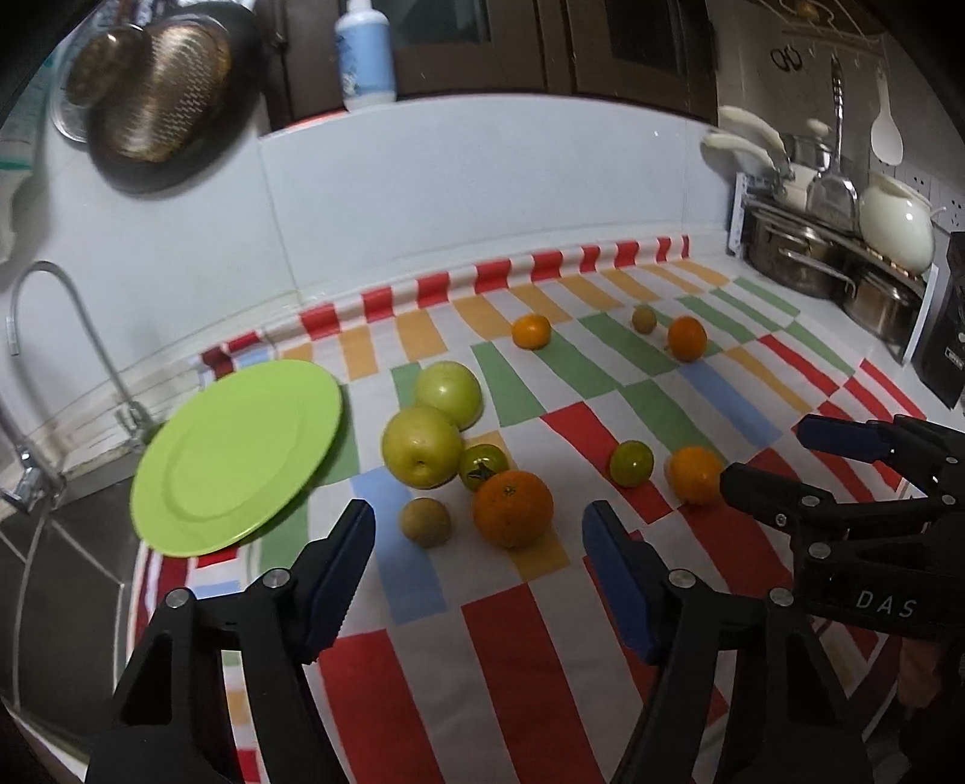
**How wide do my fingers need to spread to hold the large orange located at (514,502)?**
Somewhere near 1.6 inches.

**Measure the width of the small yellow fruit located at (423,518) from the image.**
Probably around 1.2 inches.

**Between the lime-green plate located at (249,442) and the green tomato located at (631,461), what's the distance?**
Approximately 11.3 inches.

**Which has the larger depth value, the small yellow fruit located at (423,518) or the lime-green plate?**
Looks like the lime-green plate.

